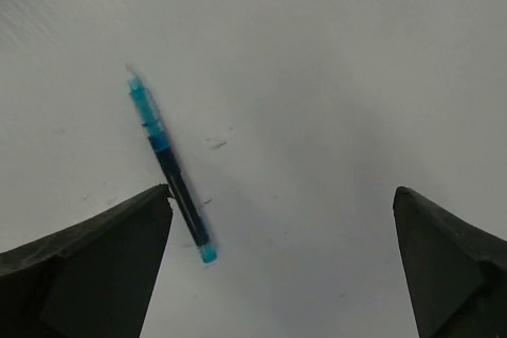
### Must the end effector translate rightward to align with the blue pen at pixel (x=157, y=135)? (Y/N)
N

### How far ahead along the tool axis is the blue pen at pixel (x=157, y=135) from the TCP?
That'd be 6.7 cm.

